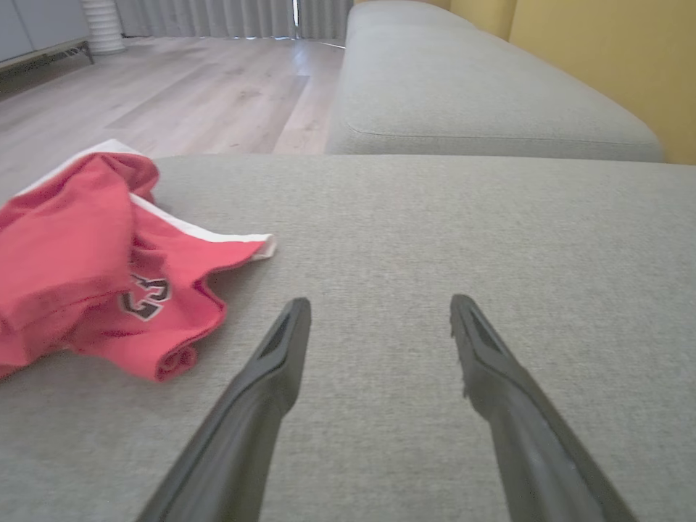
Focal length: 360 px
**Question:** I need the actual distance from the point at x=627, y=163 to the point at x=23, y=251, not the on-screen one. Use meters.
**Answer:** 0.502

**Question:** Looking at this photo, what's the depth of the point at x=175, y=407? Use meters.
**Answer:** 0.160

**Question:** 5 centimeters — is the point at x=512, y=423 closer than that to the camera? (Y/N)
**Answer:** N

